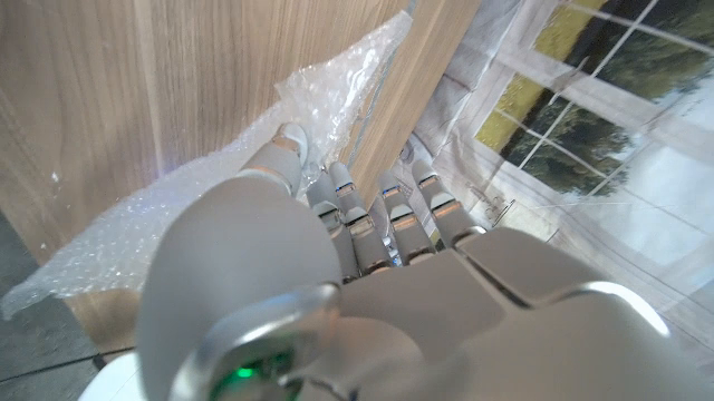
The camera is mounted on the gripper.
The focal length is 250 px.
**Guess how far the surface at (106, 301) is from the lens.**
Around 0.325 m.

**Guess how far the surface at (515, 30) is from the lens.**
Around 0.513 m.

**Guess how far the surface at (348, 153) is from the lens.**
Around 0.536 m.

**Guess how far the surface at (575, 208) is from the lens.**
Around 0.521 m.

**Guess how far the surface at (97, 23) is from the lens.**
Around 0.172 m.

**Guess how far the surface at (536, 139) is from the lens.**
Around 0.533 m.

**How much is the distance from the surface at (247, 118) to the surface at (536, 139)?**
Around 0.573 m.

